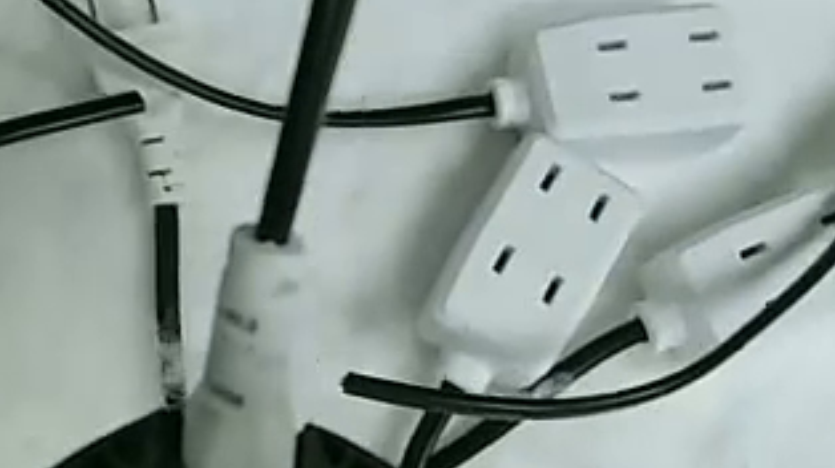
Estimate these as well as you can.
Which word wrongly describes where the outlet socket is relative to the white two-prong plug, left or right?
left

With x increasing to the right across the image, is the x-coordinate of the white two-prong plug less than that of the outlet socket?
yes

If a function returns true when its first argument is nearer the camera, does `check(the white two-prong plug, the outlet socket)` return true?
yes

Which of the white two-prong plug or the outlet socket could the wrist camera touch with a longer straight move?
the outlet socket

